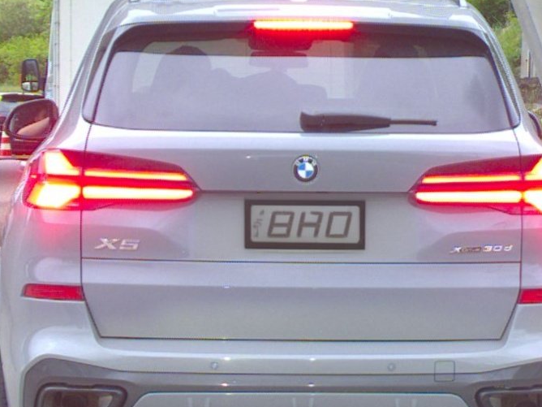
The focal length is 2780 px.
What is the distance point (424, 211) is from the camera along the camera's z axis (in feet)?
28.2

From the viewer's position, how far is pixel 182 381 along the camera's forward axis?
8.51 m

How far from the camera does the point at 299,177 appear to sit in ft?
28.0

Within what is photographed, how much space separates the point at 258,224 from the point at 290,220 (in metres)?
0.10

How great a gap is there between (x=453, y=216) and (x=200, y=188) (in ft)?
2.58

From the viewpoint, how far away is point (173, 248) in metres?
8.59

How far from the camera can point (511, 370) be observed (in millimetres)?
8543

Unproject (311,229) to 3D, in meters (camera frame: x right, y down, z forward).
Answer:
(0.13, 0.08, 8.60)

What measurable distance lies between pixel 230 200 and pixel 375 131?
1.61ft

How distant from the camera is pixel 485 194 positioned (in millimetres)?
8613

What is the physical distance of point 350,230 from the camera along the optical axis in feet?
28.2

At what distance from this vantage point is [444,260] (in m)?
8.58

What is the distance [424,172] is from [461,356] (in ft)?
1.89

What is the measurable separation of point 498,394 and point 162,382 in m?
1.02

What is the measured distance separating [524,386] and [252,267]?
926mm

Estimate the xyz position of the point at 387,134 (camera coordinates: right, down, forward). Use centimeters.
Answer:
(36, -21, 859)

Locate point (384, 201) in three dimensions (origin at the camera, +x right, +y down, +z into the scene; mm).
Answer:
(350, -5, 8568)

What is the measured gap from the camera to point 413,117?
882cm
